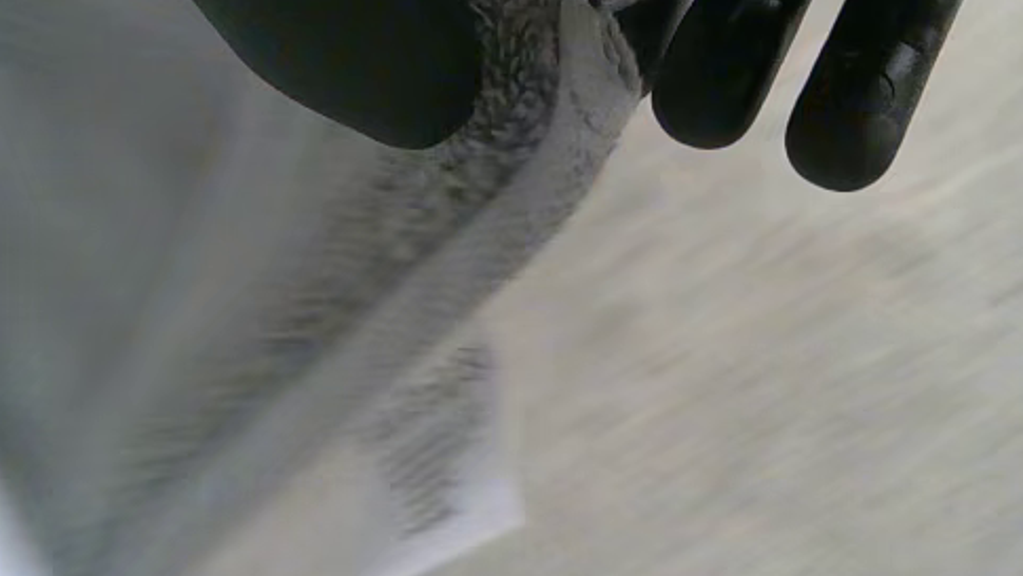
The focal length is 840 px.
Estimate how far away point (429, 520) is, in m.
0.518
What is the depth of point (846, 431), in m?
0.520
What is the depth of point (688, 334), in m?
0.548
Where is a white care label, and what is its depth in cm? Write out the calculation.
Position in the image: (435, 437)
Edge pixels: (367, 469), (507, 445)
Size in the image = sqrt((507 - 367)^2 + (469 - 445)^2) = 142 px
True size ≈ 9.1 cm
Depth = focal length * true size / size in the image = 840 * 9.1 / 142 = 53.8 cm
